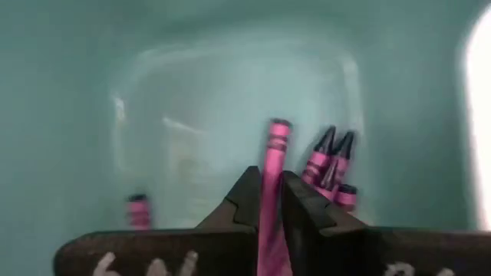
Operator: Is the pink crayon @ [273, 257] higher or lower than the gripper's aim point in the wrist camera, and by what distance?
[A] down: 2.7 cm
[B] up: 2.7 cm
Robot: A
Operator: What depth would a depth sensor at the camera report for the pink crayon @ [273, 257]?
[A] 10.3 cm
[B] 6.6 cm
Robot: A
